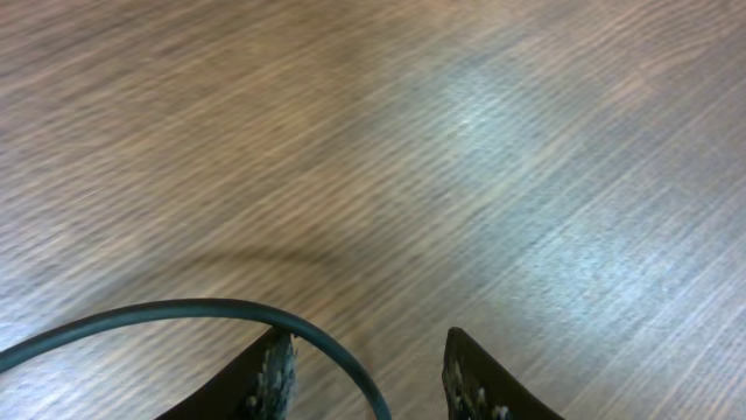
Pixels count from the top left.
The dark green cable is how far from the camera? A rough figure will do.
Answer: 10 cm.
